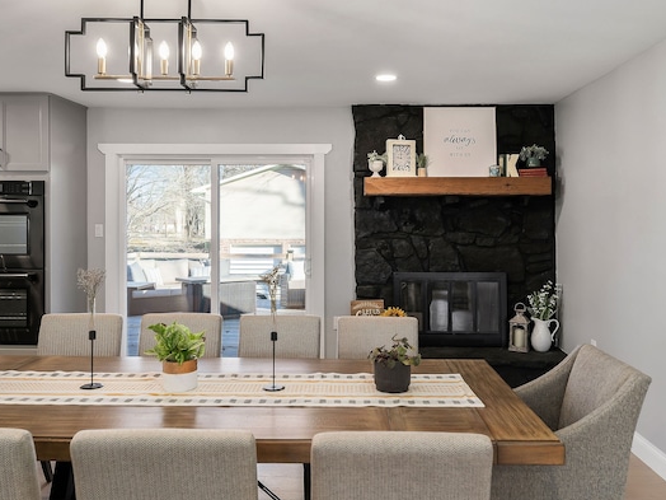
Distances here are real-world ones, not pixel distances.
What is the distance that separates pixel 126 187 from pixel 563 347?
3758 millimetres

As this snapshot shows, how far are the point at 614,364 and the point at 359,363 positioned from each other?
1.06 meters

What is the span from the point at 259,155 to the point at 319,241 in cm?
86

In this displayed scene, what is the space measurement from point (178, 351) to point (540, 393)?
4.69 feet

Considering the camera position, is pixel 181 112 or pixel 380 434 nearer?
pixel 380 434

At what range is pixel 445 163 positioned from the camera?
205 inches

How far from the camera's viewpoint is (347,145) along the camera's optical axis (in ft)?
17.4

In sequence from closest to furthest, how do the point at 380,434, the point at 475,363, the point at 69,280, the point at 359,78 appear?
1. the point at 380,434
2. the point at 475,363
3. the point at 359,78
4. the point at 69,280

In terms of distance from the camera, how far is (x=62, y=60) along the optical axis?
3865 mm

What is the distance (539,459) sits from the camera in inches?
71.4

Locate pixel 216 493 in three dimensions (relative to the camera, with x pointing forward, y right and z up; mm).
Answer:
(1515, -269, -562)

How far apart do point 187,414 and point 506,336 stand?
3.68 meters

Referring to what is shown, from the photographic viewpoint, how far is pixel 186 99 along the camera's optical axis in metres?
4.97

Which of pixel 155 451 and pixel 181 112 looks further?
pixel 181 112

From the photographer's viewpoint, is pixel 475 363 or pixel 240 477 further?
pixel 475 363

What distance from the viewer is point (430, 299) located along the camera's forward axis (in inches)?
208

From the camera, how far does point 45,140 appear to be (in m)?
4.79

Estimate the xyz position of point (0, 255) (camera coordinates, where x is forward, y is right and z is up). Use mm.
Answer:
(4797, -2446, -37)

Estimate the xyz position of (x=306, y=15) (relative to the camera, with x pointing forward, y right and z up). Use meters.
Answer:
(3.09, -0.12, 1.10)

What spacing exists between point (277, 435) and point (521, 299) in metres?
3.82

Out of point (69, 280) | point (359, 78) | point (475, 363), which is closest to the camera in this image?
point (475, 363)

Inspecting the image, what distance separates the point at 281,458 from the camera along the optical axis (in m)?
1.82

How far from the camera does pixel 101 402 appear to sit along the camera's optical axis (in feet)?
7.27
